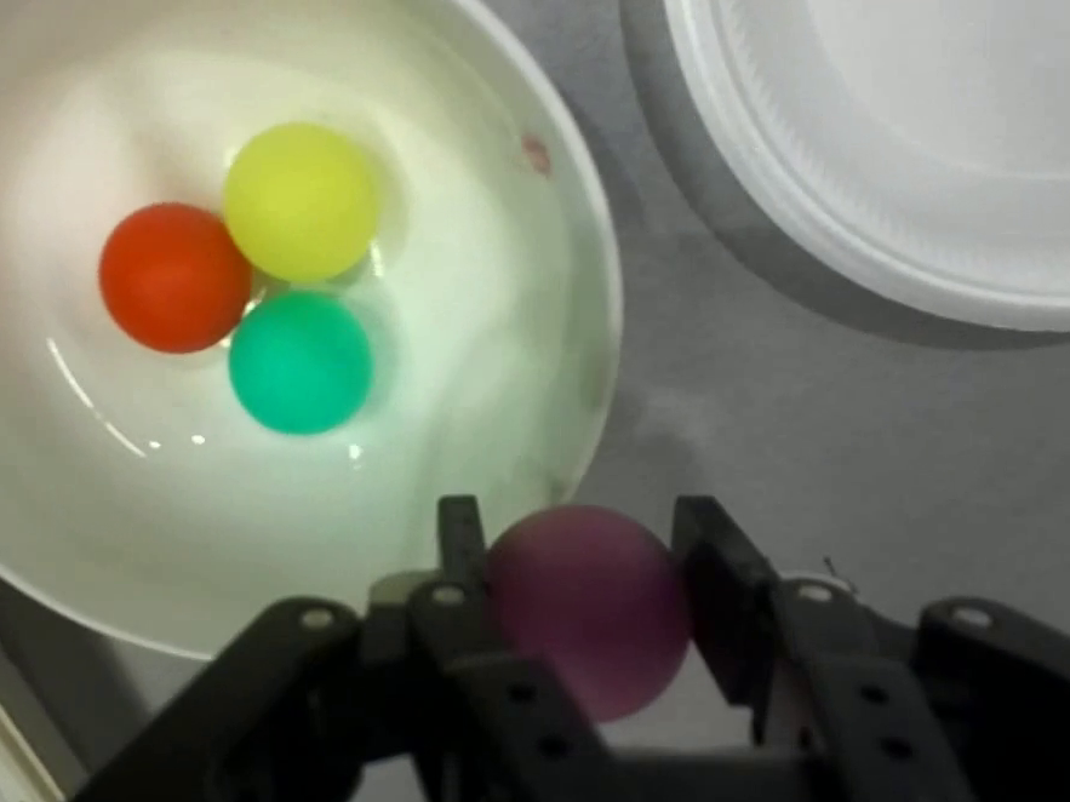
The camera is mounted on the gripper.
Operator: Is `depth(the pink ball @ 590,603) - depth(the yellow ball @ 299,201)` positive or negative?
Options: positive | negative
Robot: negative
Operator: Would it be incorrect to say the yellow ball @ 299,201 sits farther from the lens than the pink ball @ 590,603?
Options: yes | no
Robot: no
Operator: Is it accurate to tell a viewer of this photo that the pink ball @ 590,603 sits on the right side of the green ball @ 299,361?
Options: no | yes
Robot: yes
Operator: Would a gripper moving from the pink ball @ 590,603 to the yellow ball @ 299,201 need to go leftward in the frame?
Options: no | yes
Robot: yes
